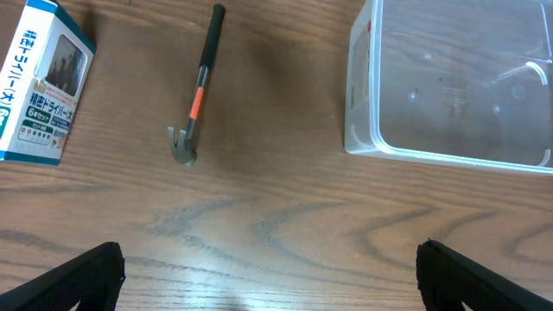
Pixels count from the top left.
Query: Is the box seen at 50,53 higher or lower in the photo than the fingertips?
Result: The box seen at 50,53 is higher in the photo.
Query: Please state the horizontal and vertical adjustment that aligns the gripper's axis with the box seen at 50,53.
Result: Slide 19.0 centimetres left and 4.7 centimetres up.
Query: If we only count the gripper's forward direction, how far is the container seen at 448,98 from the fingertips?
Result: That'd be 27.8 centimetres.
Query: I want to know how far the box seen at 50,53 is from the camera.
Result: Roughly 23.2 centimetres from the viewpoint.
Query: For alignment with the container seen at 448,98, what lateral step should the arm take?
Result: That's 21.4 centimetres right.
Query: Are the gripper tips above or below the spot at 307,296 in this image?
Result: The gripper tips appear above the spot at 307,296 in the image.
